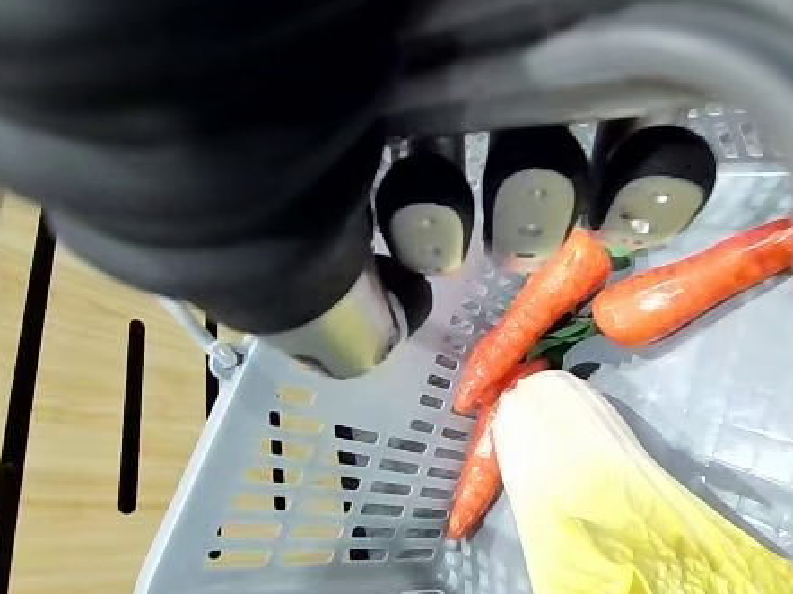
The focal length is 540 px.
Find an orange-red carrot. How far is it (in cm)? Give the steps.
Position in the image: (650, 305)
Opposite edges: (688, 257), (708, 307)
Span in the image = √((708 − 688)² + (307 − 257)²) = 54 px
Actual span ≈ 2.9 cm
Distance = focal length × actual span / span in the image = 540 × 2.9 / 54 = 29.0 cm
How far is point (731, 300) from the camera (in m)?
0.293
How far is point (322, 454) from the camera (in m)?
0.310
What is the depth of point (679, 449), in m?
0.290
